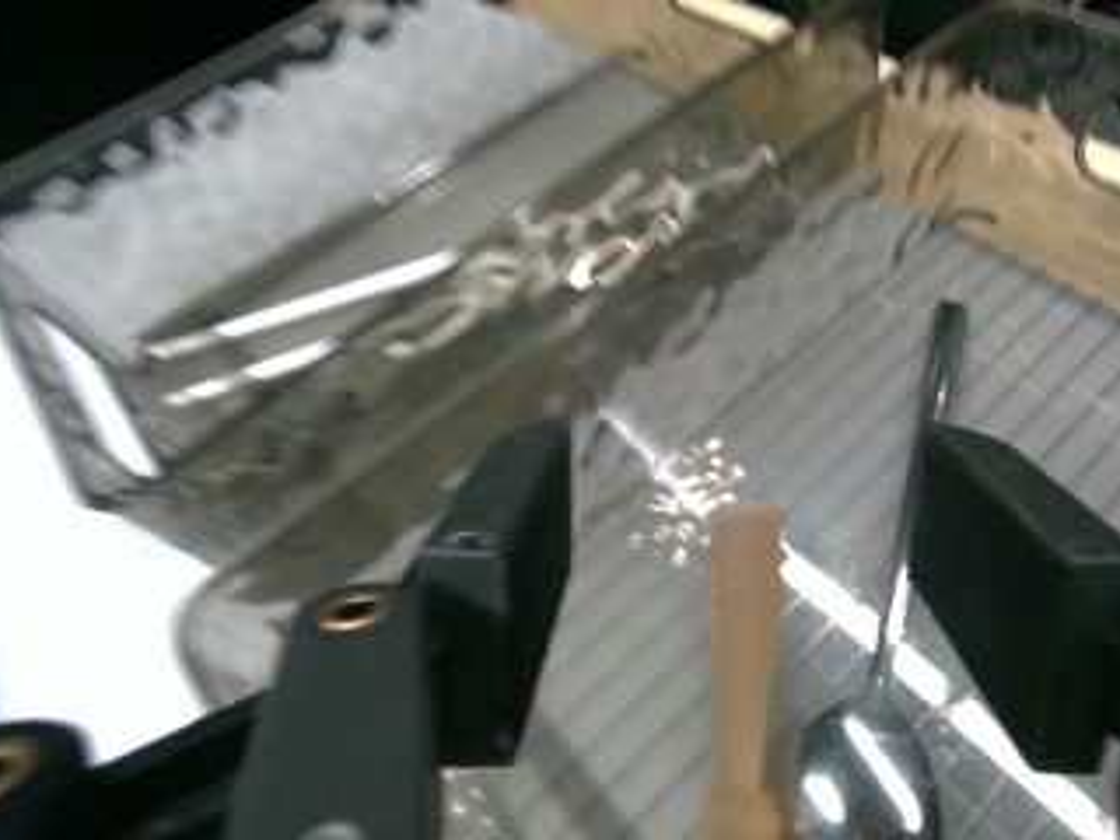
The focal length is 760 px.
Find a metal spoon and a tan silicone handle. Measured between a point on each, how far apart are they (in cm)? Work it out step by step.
Metal spoon: pixel (866, 785), depth ≈ 16.7 cm
Tan silicone handle: pixel (754, 579), depth ≈ 19.2 cm
Difference across the image ≈ 4.6 cm
Depth difference = 19.2 - 16.7 = 2.5 cm
Straight-line distance = √(difference across the image² + depth difference²) = √(4.6² + 2.5²) = 5.2 cm
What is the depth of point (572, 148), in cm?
32.6
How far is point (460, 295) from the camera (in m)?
0.187
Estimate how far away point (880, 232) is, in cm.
24.4
